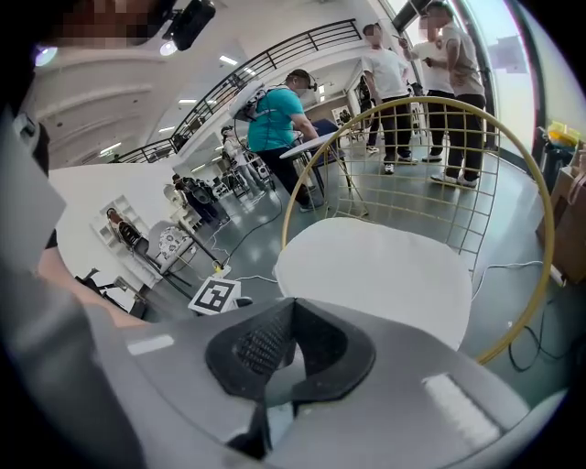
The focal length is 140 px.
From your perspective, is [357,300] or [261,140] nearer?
[357,300]

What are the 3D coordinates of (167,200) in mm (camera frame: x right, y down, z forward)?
(-3257, -823, 2751)

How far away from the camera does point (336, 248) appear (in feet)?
1.089

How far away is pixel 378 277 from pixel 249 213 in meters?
2.218

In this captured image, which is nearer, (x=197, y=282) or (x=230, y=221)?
(x=197, y=282)

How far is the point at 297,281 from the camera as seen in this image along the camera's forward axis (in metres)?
0.293

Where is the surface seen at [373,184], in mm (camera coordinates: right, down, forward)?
(863, -523, 1351)

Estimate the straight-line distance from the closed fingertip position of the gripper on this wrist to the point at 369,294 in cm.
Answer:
19.2

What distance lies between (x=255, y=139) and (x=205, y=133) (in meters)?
4.630

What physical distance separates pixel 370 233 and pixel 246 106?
1195mm

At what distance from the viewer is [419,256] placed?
0.220 meters

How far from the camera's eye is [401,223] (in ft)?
2.780

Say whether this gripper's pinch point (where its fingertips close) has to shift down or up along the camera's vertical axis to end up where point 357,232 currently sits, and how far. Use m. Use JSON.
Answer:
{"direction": "up", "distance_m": 0.053}

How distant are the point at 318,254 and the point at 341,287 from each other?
0.346ft

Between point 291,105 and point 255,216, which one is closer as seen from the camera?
point 291,105

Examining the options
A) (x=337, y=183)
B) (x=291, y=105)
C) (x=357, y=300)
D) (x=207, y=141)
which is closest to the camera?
(x=357, y=300)

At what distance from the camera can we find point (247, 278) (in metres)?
1.047

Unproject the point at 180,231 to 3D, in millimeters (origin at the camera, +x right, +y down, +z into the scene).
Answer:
(-1136, -10, 1157)

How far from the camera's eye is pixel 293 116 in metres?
0.835

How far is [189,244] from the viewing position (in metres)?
1.087

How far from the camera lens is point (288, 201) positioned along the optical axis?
1923mm

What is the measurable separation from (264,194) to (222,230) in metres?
1.113

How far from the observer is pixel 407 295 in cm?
18.4

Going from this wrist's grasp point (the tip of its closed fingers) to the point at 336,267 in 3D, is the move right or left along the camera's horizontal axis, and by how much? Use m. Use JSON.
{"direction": "right", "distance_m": 0.100}

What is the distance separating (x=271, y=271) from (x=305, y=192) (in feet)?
2.680

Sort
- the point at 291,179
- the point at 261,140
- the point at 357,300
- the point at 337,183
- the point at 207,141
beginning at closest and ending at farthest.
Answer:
the point at 357,300 < the point at 261,140 < the point at 291,179 < the point at 337,183 < the point at 207,141

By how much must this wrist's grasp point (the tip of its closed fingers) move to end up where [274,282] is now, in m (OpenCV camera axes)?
(-0.132, 0.296, 0.811)
